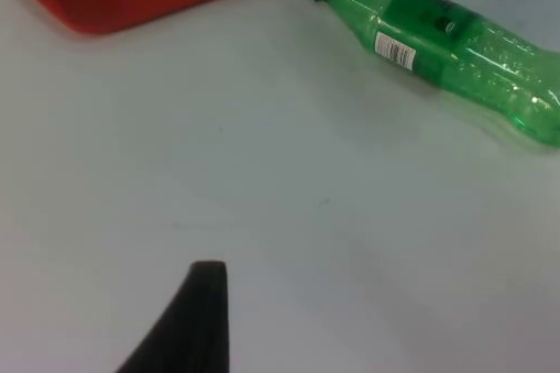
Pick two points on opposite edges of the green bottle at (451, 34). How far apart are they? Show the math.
Real span ~ 5.9 cm
Edges: (428, 81), (465, 8)
Span in the image = sqrt((465 - 428)**2 + (81 - 8)**2) = 82 px
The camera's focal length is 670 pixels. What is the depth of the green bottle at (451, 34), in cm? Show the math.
Distance = focal length * real span / span in the image = 670 * 5.9 / 82 = 48.2 cm
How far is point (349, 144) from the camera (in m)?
0.49
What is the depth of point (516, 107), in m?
0.49
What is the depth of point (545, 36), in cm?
56.2
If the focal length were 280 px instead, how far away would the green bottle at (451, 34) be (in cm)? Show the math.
Distance = focal length * real span / span in the image = 280 * 5.9 / 82 = 20.1 cm
